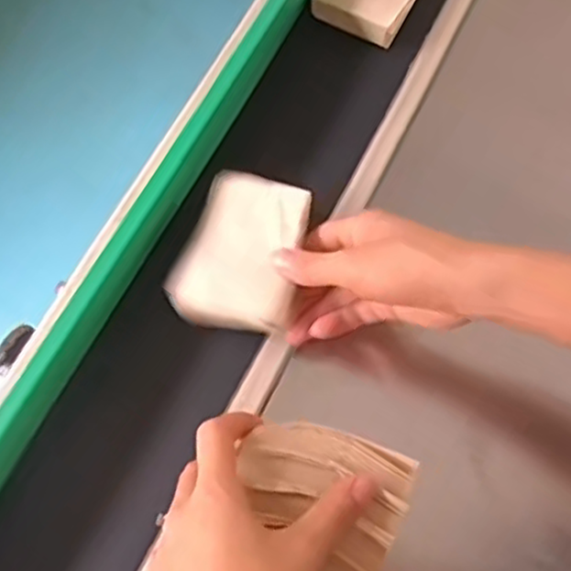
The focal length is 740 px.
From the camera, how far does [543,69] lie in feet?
2.92

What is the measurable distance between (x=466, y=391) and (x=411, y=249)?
230 mm

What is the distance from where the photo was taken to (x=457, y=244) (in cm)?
42.0

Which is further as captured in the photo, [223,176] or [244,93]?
[244,93]

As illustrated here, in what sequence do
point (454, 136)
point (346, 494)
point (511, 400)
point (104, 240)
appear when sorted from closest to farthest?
point (346, 494) → point (104, 240) → point (511, 400) → point (454, 136)

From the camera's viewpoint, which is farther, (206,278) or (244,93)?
(244,93)

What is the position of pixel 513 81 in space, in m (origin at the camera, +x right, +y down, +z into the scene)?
(0.280, -0.251, 0.914)

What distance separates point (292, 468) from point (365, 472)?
1.61 inches

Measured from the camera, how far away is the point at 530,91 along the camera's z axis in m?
0.92

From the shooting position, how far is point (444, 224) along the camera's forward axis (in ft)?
3.64

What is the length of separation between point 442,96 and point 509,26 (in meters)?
0.13

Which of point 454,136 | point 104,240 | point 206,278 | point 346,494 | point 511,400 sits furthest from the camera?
point 454,136

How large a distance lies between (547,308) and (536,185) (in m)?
0.68

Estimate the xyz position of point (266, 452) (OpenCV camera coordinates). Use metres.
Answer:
(-0.011, 0.095, 0.428)

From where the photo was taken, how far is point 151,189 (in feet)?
1.91

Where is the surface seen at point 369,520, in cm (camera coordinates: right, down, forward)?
(4.6, 13.0, 42.0)

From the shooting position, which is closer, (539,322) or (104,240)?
(539,322)

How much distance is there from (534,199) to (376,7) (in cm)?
54.1

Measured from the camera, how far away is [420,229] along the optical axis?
430 millimetres

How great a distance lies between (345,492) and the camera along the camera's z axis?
408mm

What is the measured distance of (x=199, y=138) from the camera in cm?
60.0

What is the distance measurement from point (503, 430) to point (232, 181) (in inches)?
12.44

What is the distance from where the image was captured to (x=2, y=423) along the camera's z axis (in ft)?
1.75
